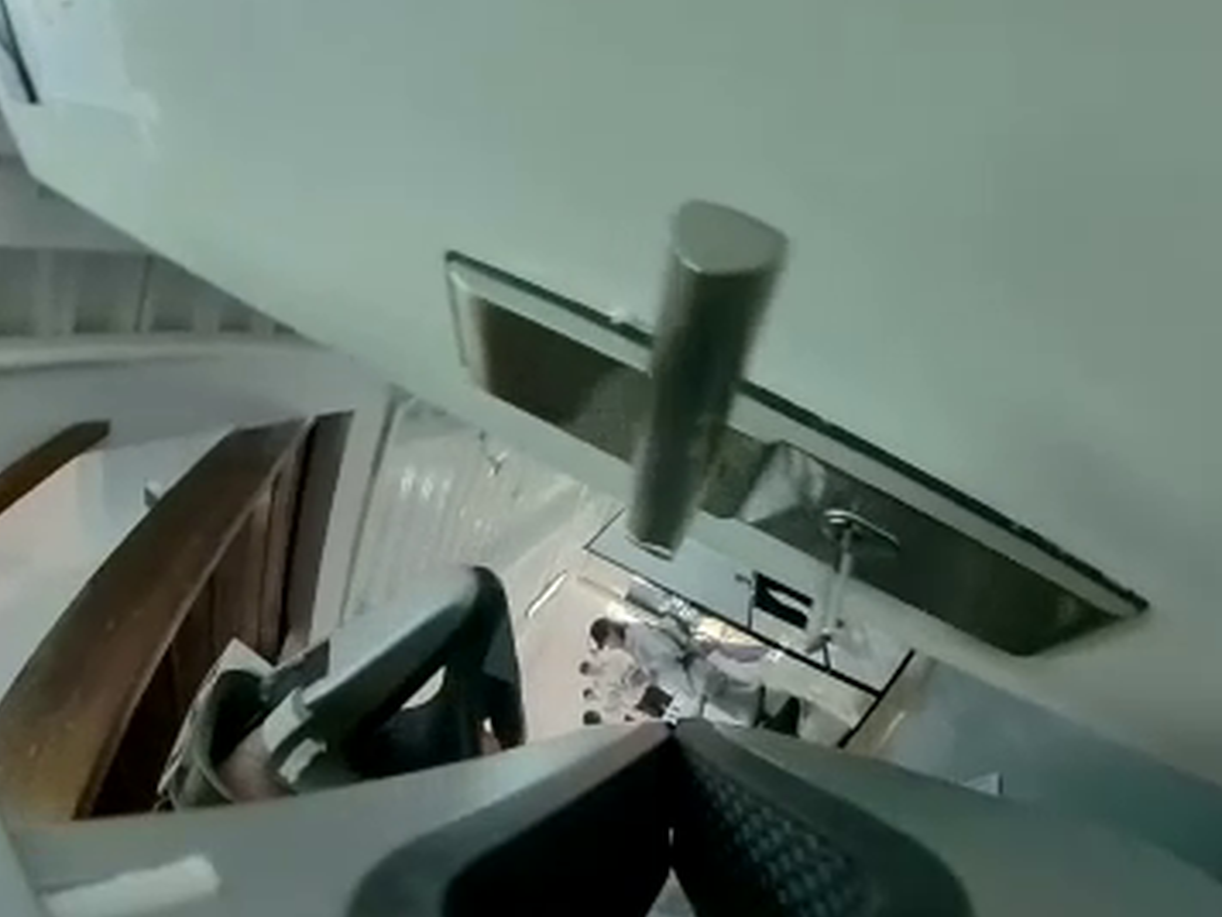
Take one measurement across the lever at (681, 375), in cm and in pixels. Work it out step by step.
Real span ≈ 2.0 cm
Edge pixels: (646, 368), (737, 386)
Apparent span = sqrt((737 - 646)^2 + (386 - 368)^2) = 93 px
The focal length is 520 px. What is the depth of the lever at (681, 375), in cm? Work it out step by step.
Distance from the camera = focal length * real span / apparent span = 520 * 2.0 / 93 = 11.2 cm
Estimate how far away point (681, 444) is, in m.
0.128
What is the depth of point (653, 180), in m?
0.140
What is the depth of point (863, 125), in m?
0.106
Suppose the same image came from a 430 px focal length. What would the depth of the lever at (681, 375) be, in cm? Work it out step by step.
Distance from the camera = focal length * real span / apparent span = 430 * 2.0 / 93 = 9.2 cm
